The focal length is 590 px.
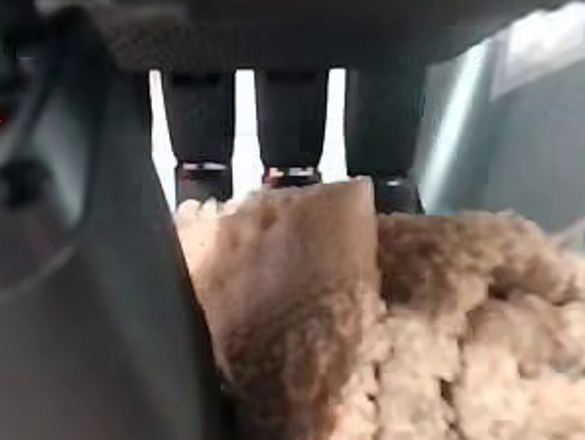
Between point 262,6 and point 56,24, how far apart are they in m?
0.022

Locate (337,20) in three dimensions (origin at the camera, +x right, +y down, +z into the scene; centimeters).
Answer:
(0.5, -2.2, 6.7)

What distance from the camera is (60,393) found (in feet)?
0.217

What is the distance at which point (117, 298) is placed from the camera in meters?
0.066

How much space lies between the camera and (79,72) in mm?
60

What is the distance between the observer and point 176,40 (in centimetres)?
7.2

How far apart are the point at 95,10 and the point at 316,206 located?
0.131 feet

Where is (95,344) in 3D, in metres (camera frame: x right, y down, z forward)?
(-0.022, 0.014, 0.065)

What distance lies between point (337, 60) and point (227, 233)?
0.038 meters

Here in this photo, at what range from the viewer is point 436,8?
0.064 m

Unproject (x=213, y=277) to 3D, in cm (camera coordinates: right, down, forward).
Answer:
(-1.4, 1.0, 10.0)

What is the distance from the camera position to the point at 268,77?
0.393ft

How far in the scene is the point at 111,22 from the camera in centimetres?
6.6

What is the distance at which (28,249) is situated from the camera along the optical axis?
2.21 inches

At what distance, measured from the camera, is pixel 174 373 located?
0.250 ft

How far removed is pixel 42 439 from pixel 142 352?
0.052 feet

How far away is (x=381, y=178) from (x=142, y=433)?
81 millimetres
